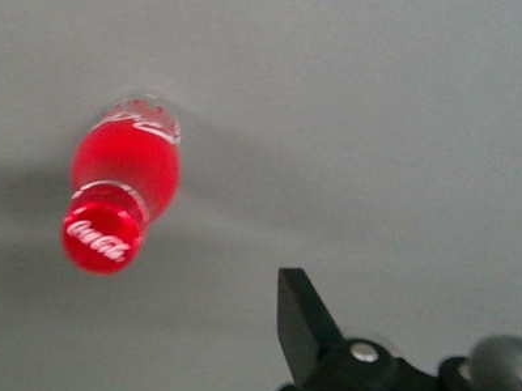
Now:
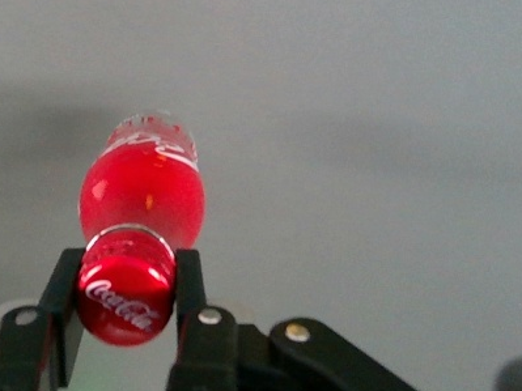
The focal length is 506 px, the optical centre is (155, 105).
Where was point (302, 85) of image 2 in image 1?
[242, 27]
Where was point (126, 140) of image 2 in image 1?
moved
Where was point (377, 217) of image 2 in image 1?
[359, 251]
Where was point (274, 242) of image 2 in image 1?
[196, 284]
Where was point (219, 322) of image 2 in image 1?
on the gripper
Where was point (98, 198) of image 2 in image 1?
moved
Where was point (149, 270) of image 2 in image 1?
moved
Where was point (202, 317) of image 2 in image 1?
on the gripper
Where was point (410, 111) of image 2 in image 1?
[409, 79]
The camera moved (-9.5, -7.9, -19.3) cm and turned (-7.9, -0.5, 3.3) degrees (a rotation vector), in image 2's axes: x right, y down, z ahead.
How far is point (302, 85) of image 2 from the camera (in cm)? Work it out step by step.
Same point in image 1: (242, 27)
Lens distortion: small
Without the rotation = (242, 27) rotated by (7.9, 0.5, -3.3) degrees = (243, -52)
Parallax in y = -52 − 85 = -137 px
Pixels from centre = -52 − 105 = -157 px
Depth = (focal length × move down − pixels from centre × move ahead) ÷ parallax = (506 × (-7.9) − (-157) × (-19.3)) ÷ (-137) = (-3997.4 − 3030.1) ÷ (-137) = -7027.5 ÷ (-137) = 51.3 cm
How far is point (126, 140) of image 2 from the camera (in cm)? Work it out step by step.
Same point in image 1: it moved, so can't triangulate
Depth by eye ≈ 20.4 cm
